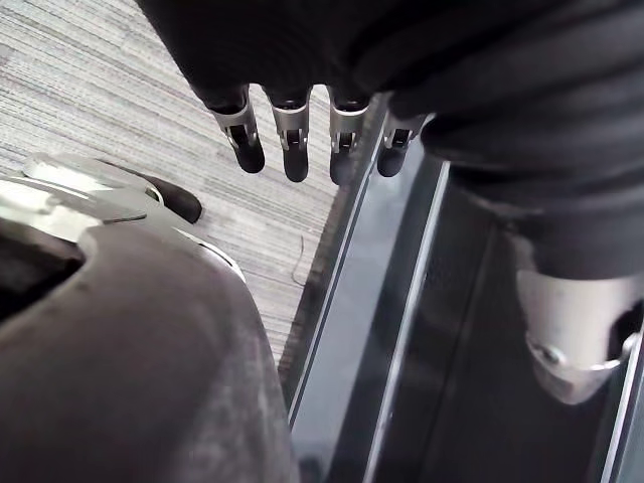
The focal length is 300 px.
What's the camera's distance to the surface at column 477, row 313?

623 mm, roughly.

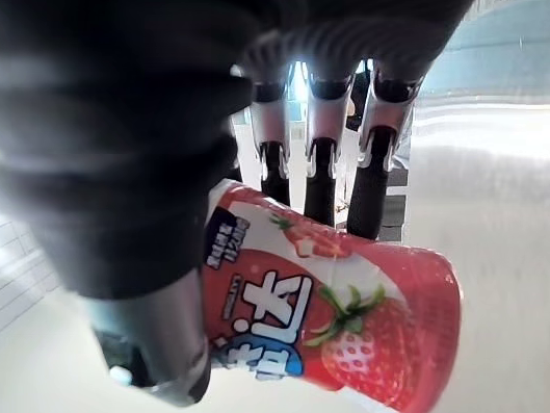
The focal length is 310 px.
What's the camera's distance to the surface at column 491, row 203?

344 mm, roughly.

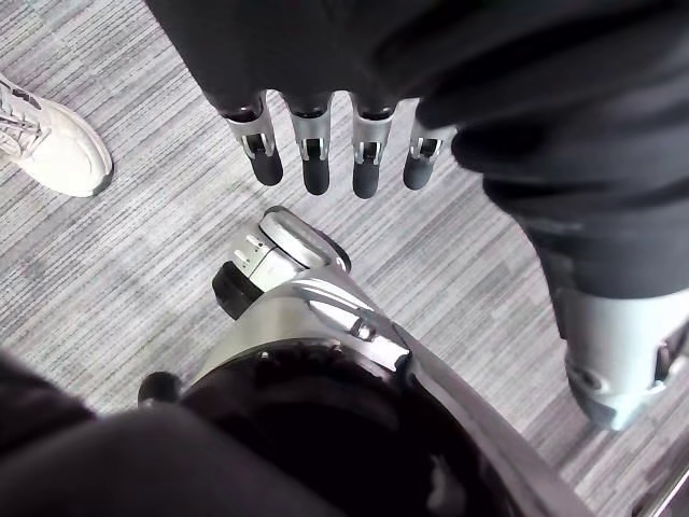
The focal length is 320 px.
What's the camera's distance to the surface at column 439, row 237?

665 mm, roughly.

